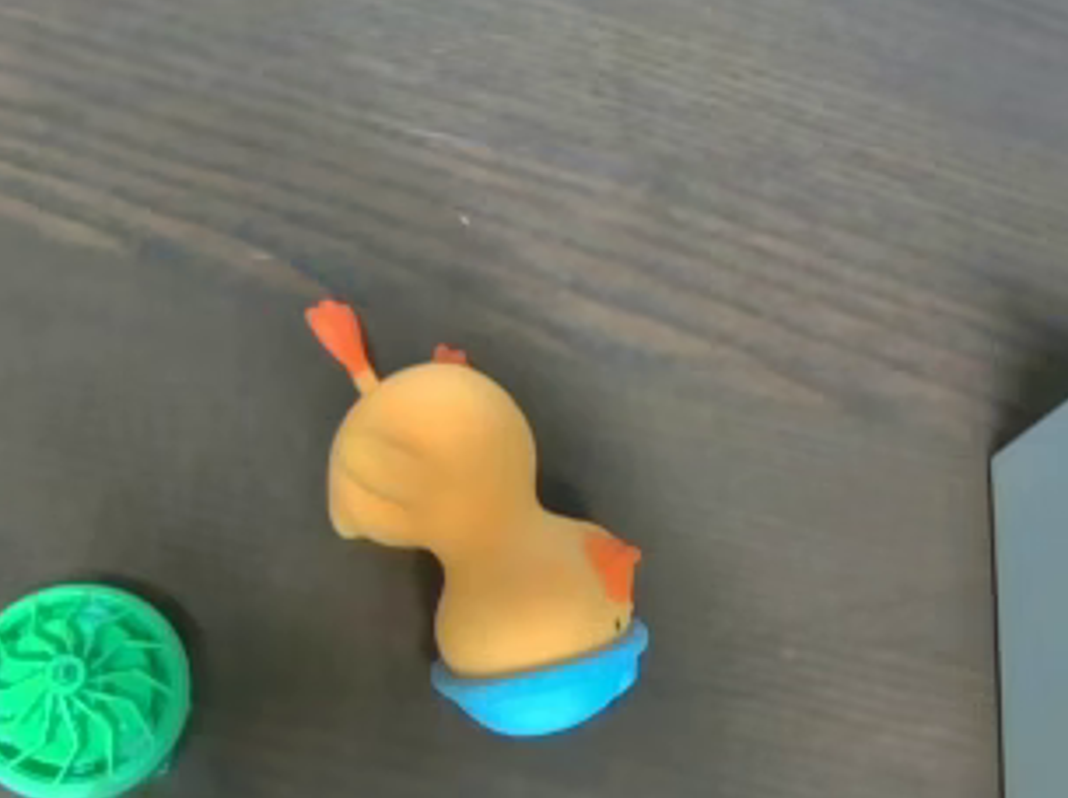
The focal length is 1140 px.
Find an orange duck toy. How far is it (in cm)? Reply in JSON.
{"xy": [537, 628], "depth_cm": 26.6}
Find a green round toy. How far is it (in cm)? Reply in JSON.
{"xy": [78, 670], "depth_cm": 26.0}
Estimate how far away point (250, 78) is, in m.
0.36
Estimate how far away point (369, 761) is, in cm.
29.4
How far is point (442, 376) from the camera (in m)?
0.28
